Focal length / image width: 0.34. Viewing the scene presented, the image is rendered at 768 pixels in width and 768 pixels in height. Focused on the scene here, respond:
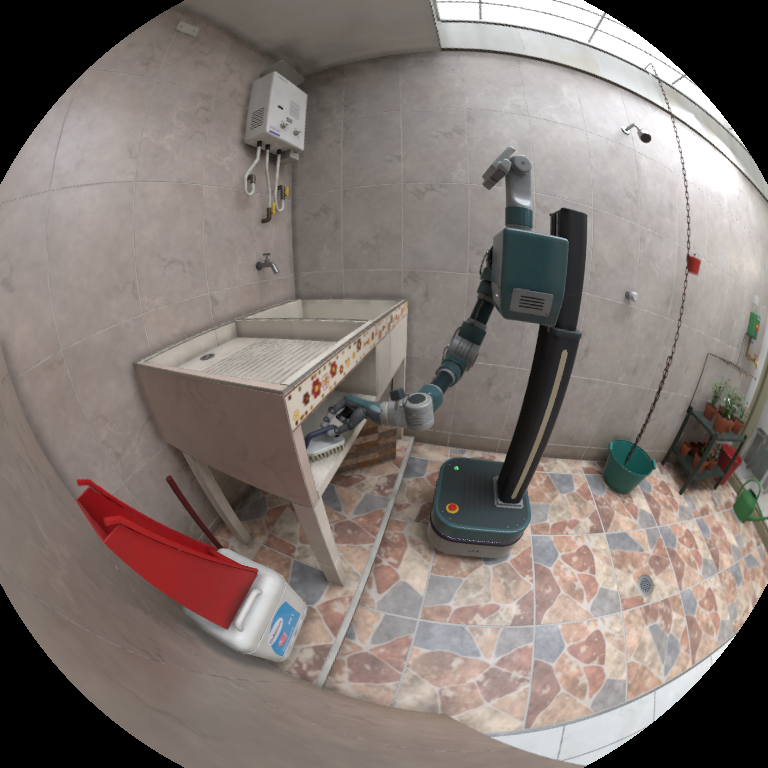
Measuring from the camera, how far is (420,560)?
2.925 ft

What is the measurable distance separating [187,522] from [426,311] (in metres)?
1.453

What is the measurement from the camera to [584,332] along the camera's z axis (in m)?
1.026

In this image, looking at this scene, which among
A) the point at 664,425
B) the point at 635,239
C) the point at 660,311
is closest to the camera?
the point at 635,239

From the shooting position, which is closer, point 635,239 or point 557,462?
point 635,239

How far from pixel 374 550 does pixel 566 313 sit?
105.6 centimetres

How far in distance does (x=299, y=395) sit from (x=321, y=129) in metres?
1.476

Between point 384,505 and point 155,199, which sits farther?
point 384,505

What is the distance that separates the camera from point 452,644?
551 mm

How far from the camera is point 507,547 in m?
0.792

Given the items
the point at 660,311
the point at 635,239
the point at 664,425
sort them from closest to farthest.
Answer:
1. the point at 635,239
2. the point at 660,311
3. the point at 664,425

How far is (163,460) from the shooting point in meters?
0.669

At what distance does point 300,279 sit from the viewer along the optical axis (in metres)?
1.331

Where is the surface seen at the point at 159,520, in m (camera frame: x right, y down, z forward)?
(-0.830, 0.505, 0.614)

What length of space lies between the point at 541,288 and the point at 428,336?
2.660ft

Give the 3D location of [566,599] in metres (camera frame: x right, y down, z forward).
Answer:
(0.733, 0.865, 0.602)

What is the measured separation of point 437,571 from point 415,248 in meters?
1.413

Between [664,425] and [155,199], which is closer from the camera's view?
[155,199]

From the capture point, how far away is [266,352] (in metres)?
0.775

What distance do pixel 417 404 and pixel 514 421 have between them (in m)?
1.039

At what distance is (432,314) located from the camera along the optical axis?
123.1 cm

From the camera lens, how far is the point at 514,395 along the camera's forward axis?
1286 millimetres

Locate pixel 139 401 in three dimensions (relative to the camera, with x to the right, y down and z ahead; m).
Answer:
(-0.785, 0.056, 0.575)
